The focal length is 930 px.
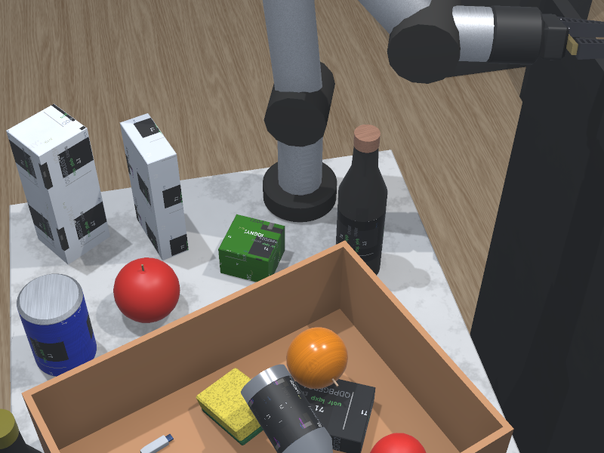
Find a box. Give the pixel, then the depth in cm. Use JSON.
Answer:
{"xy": [60, 182], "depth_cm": 113.8}

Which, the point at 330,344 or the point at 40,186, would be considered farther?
the point at 40,186

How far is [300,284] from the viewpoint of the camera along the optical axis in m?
1.095

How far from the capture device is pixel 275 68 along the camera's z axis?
113.2 cm

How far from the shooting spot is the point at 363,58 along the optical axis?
3014 millimetres

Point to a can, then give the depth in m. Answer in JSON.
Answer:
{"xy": [57, 323], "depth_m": 1.034}

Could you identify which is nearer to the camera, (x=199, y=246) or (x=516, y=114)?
(x=199, y=246)

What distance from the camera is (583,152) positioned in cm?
122.4

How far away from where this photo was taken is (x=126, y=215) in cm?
129.4

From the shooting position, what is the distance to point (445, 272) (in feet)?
7.842

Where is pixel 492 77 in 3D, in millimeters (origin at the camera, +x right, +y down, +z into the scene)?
(604, -472, 2949)

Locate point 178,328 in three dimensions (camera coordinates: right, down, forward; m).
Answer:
(-0.135, 0.112, 1.019)

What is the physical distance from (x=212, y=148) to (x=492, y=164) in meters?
0.810

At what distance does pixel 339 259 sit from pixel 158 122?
178.4 centimetres

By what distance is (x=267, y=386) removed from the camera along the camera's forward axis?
3.171ft

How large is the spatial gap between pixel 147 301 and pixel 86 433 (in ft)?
0.553

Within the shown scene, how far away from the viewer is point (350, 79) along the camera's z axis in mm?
2937

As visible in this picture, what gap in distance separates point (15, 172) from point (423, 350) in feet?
6.227

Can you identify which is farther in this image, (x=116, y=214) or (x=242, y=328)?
(x=116, y=214)
